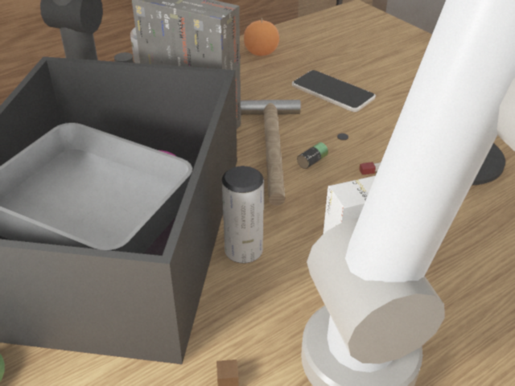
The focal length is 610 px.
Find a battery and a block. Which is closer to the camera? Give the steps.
Battery: pixel (312, 155), depth ≈ 98.7 cm
Block: pixel (227, 372), depth ≈ 67.4 cm
Comparison: 67.4 < 98.7
Answer: block
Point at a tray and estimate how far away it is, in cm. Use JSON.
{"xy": [90, 191], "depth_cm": 79.2}
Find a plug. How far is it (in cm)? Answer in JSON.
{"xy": [368, 168], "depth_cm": 97.8}
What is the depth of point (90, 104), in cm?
96.7
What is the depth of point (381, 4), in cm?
161.1
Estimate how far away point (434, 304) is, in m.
0.583
